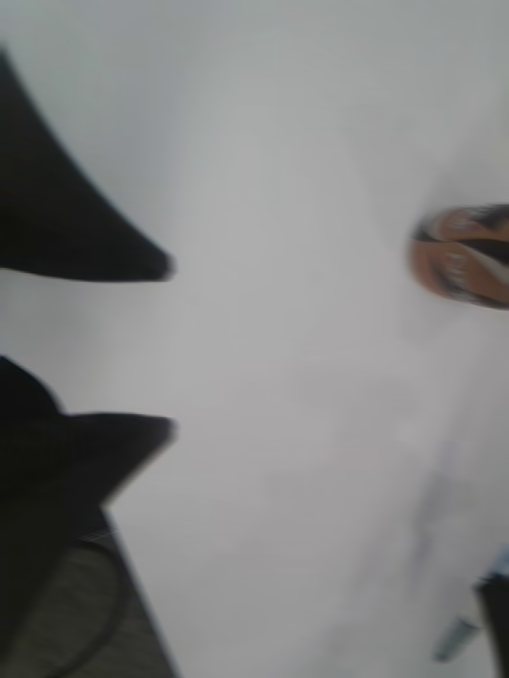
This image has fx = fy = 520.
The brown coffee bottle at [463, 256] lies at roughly 28.0 cm from the camera.
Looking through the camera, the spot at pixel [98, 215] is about 8.6 cm away.
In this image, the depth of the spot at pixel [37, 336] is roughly 31.5 cm.
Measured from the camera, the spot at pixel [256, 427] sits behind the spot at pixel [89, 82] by 6.0 cm.
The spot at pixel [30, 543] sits 6.7 cm from the camera.
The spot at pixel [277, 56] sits 30.5 cm from the camera.
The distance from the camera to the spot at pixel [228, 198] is 31.7 cm.
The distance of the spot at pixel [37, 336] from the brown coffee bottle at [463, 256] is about 24.9 cm.
